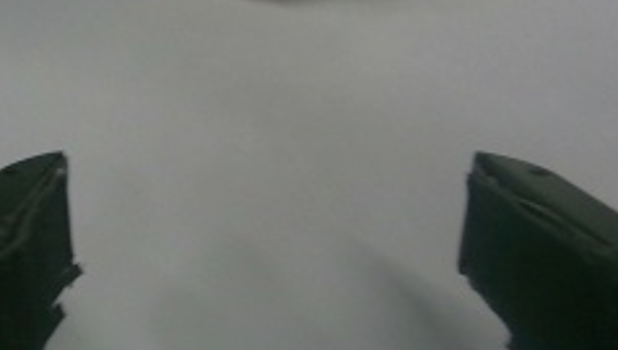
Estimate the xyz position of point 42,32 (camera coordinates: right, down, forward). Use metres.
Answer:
(-0.083, -0.044, 0.163)

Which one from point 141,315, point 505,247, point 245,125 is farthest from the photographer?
point 245,125

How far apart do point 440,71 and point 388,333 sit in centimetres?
7.6

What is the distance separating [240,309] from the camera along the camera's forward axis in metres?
0.118

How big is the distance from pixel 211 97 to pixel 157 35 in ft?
0.104

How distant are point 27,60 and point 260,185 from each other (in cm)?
8.3

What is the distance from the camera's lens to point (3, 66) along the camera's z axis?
154 mm

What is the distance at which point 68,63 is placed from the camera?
0.156 metres

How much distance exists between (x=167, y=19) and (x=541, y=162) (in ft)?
0.364

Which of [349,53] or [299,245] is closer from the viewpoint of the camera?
[299,245]

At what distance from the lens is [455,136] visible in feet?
0.485

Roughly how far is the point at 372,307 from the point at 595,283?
5.5 cm

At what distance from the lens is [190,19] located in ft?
0.556

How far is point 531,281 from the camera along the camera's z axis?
8.3 centimetres

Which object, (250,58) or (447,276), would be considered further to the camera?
(250,58)

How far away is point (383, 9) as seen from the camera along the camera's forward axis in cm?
17.5

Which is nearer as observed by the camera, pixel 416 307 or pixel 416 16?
pixel 416 307

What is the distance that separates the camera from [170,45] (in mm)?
163

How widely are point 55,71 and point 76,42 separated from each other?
0.013m

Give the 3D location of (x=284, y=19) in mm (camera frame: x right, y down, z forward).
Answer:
(-8, -48, 171)

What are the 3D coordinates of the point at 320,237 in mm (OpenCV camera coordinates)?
(2, 14, 129)

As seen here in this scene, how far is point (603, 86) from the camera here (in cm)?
15.9

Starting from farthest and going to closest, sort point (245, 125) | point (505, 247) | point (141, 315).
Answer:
point (245, 125), point (141, 315), point (505, 247)
